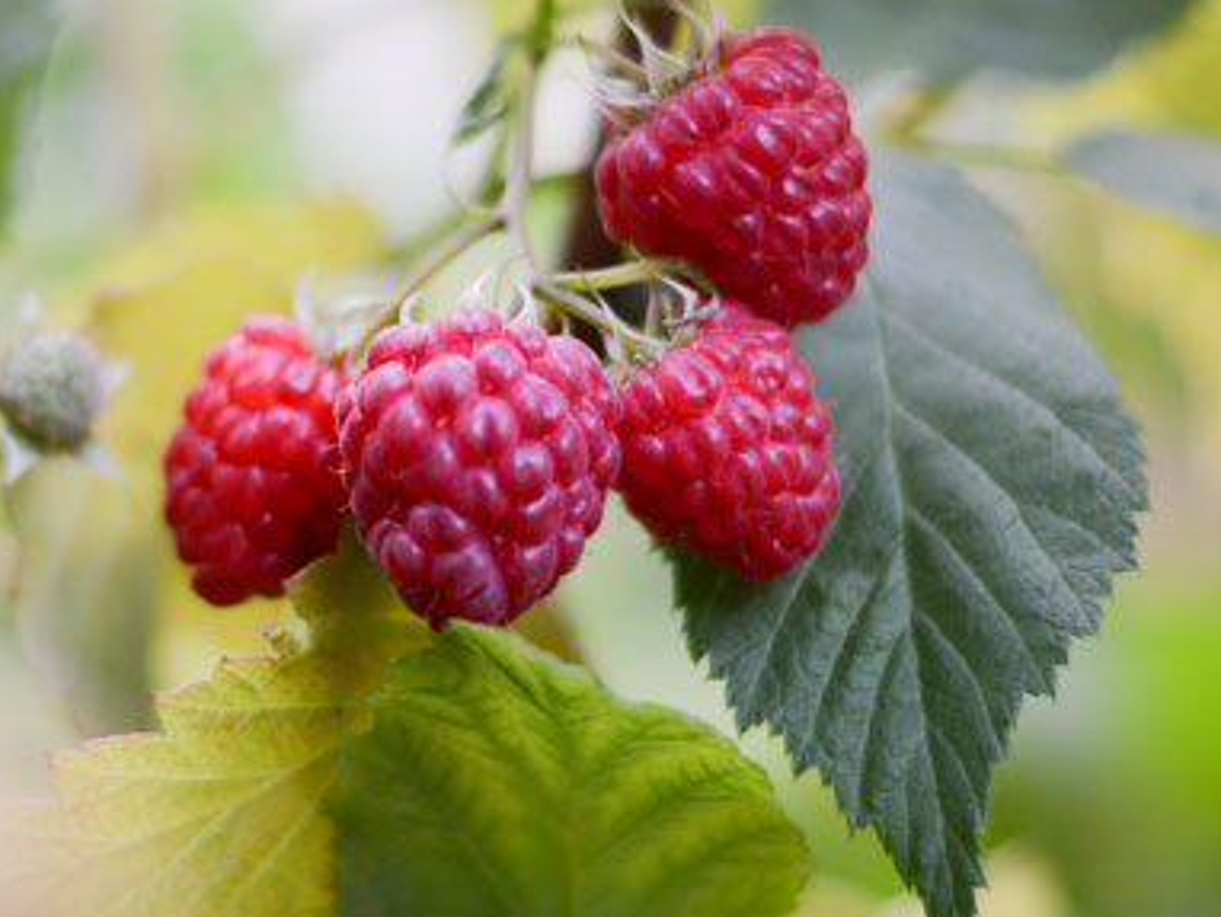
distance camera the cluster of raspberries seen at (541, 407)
approximately 7 inches

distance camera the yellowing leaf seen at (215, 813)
approximately 8 inches

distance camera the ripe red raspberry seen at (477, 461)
approximately 7 inches

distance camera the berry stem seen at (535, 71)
approximately 8 inches

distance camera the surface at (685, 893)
approximately 8 inches

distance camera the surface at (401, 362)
approximately 7 inches

